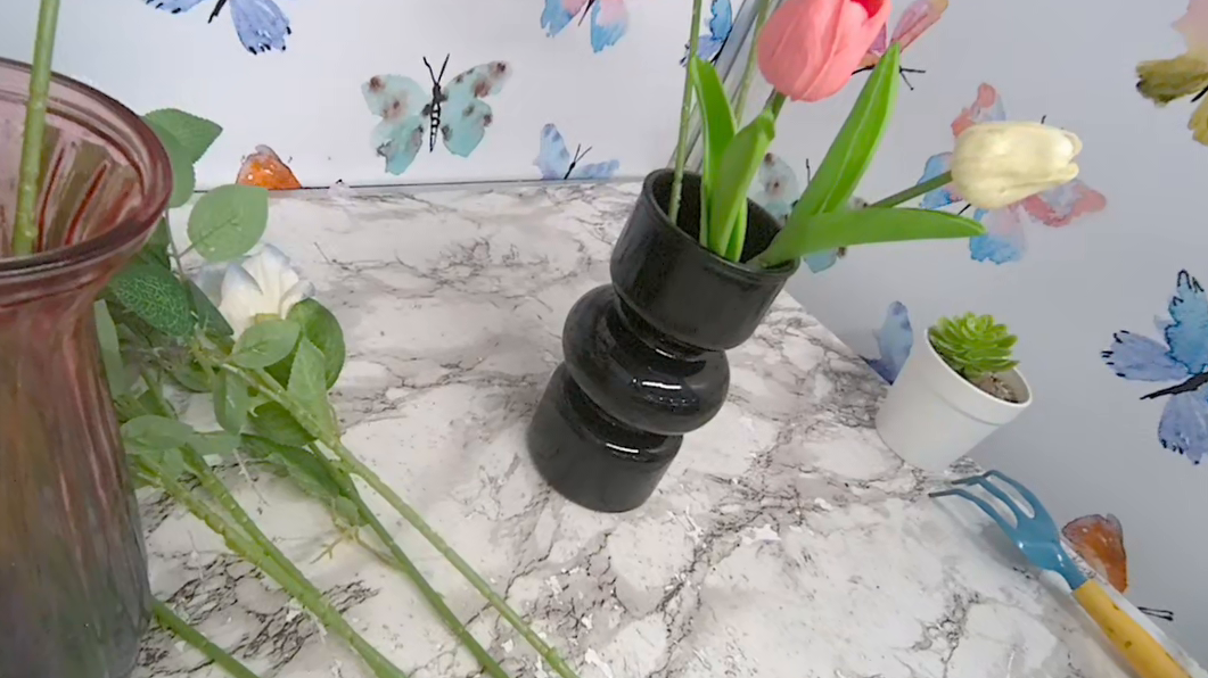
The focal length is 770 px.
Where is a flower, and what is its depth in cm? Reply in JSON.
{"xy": [818, 36], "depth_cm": 26.0}
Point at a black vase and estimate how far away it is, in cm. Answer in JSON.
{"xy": [643, 378], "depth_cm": 42.5}
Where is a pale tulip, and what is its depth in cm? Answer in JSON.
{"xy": [1016, 160], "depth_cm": 30.0}
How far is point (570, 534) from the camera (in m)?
0.457
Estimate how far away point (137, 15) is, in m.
0.506
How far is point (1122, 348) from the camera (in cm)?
65.7
